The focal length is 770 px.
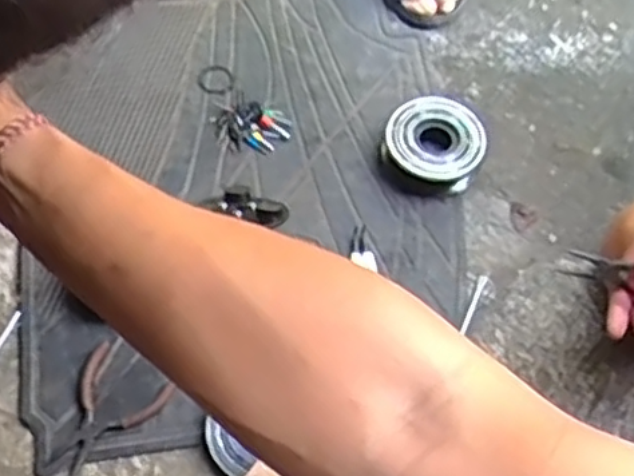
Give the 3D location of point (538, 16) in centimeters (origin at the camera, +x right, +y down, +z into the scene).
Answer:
(28.0, -28.1, 99.4)

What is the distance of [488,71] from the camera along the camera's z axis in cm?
95.0

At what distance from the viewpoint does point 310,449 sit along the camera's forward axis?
0.31m

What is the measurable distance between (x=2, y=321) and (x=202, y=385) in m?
0.49

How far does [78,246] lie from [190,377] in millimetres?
87

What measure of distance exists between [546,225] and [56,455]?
542 mm

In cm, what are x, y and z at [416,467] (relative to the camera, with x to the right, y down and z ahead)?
(3.7, 8.6, 28.7)

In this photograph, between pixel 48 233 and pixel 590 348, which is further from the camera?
pixel 590 348

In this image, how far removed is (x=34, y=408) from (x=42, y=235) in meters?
0.39

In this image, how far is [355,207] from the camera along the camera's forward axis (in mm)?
825

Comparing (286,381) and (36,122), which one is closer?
(286,381)

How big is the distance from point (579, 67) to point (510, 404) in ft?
2.43

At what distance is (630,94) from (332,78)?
35.1 cm

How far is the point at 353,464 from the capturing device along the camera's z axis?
1.000 ft

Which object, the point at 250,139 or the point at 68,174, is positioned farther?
the point at 250,139

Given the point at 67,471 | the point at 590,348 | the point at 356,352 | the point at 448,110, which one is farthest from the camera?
the point at 448,110

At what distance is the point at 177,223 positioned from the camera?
0.36 metres

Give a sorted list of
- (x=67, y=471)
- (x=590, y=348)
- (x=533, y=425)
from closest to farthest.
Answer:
(x=533, y=425) < (x=67, y=471) < (x=590, y=348)

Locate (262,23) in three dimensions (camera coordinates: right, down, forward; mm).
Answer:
(-67, -266, 963)

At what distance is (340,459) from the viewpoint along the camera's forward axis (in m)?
0.31

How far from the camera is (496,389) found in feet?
0.99

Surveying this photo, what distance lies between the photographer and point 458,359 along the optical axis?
1.030ft

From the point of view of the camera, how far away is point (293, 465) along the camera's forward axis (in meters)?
0.32
